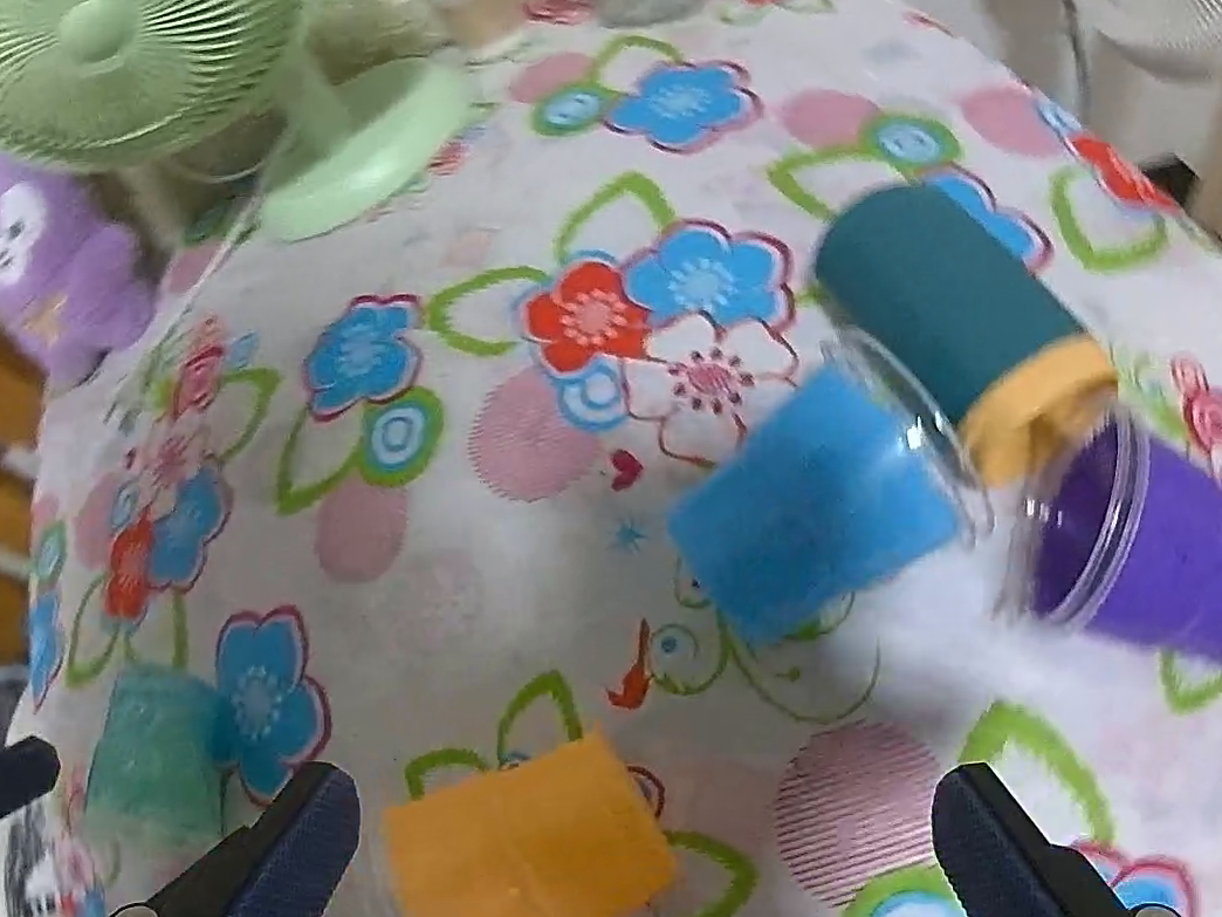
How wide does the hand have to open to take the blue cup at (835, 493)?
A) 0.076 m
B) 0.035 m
A) 0.076 m
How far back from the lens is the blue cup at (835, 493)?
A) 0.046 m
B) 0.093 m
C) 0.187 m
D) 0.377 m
C) 0.187 m
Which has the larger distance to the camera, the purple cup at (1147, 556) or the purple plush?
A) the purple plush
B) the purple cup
A) the purple plush
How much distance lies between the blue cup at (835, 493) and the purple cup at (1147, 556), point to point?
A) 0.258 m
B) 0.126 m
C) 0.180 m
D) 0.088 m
D) 0.088 m
